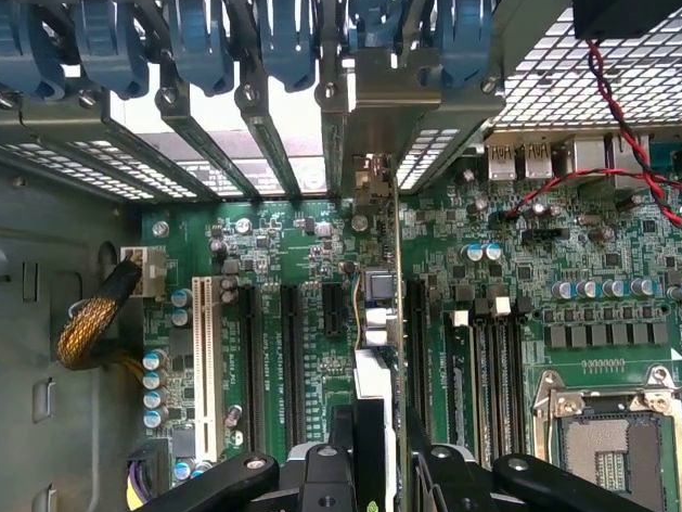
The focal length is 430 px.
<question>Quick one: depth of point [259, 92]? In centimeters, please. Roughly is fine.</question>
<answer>About 11cm</answer>
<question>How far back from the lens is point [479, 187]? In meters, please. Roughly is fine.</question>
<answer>About 0.22m</answer>
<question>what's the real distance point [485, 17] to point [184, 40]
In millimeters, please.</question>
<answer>About 67mm</answer>
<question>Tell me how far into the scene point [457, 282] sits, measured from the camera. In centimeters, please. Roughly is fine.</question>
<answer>About 22cm</answer>
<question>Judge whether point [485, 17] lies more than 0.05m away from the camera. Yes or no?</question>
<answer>Yes</answer>
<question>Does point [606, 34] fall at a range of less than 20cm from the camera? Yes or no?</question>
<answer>Yes</answer>
